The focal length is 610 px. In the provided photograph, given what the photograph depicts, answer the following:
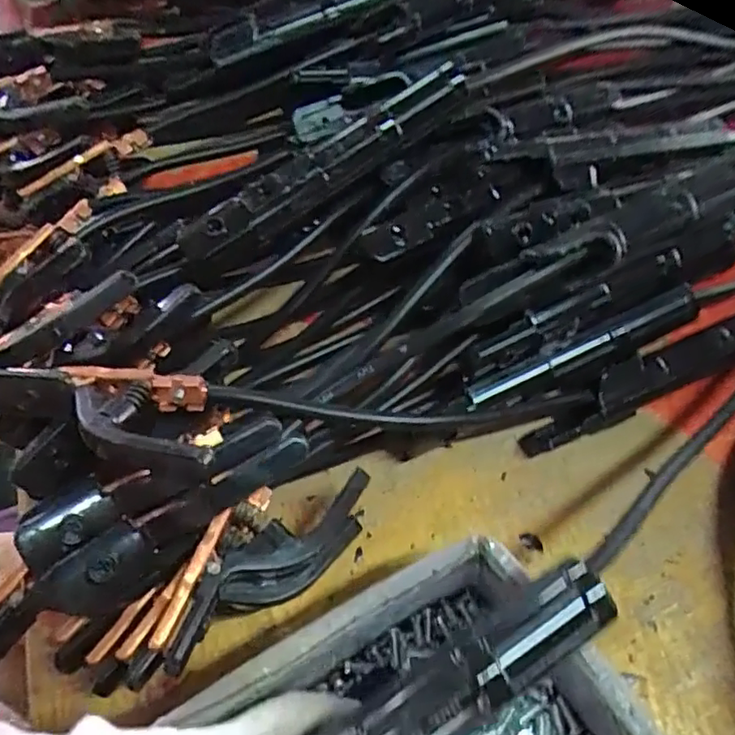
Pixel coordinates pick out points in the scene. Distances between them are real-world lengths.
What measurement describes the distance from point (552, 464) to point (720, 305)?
0.582 feet

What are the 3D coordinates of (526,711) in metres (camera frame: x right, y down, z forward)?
(0.072, 0.156, 0.275)

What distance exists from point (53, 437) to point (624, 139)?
36.3 centimetres

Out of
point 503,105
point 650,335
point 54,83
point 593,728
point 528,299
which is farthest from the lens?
point 54,83

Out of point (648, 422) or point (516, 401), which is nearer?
point (516, 401)

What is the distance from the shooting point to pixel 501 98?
1.359 feet

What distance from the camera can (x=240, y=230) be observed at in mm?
346

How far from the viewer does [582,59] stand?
1.537 ft

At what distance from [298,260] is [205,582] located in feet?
0.671

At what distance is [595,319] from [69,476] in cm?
29.8

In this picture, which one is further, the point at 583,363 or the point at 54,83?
the point at 54,83

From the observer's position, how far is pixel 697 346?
1.241 ft

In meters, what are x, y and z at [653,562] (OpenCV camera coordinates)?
(0.155, 0.106, 0.329)

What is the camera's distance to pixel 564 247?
0.318 meters

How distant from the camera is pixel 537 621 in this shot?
23.0 centimetres

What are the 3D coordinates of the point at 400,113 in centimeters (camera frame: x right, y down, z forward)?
(1.9, -15.0, 35.7)

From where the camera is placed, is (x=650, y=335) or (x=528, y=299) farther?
(x=650, y=335)

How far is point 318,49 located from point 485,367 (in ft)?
0.935

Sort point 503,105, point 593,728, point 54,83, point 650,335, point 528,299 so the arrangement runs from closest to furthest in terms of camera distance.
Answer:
point 593,728, point 528,299, point 650,335, point 503,105, point 54,83

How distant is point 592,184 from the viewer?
14.29 inches

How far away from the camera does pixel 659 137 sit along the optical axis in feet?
1.249

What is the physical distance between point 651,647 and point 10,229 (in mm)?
473

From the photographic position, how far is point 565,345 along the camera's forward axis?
35.0 centimetres
